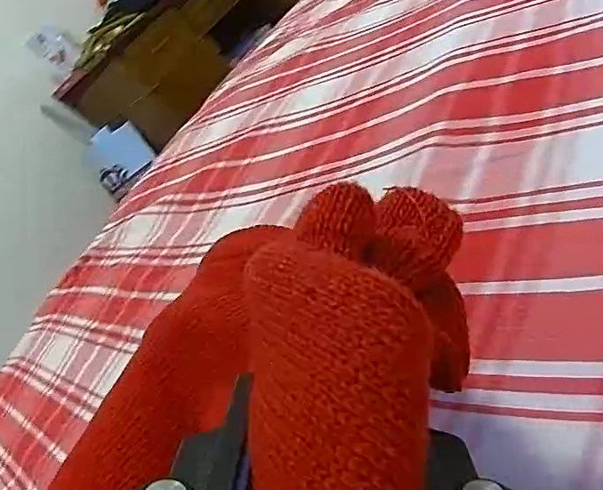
Quick one: depth of point [335, 314], in cm? Tell me briefly. Roughly 8.5 cm.
what's the real distance point [364, 22] to point [275, 261]
Measure in cm. Tell me briefly. About 57.7 cm apart.
Next: point [24, 88] or point [591, 449], which is closer to the camera? Answer in a sentence. Point [591, 449] is nearer.
Give the depth of point [364, 22] relative to the camera. Measure in cm. Answer in a sentence. It's about 60.5 cm away.
For this photo, is point [275, 261] or point [508, 359] closer to the camera? Answer in a sentence. It looks like point [275, 261] is nearer.
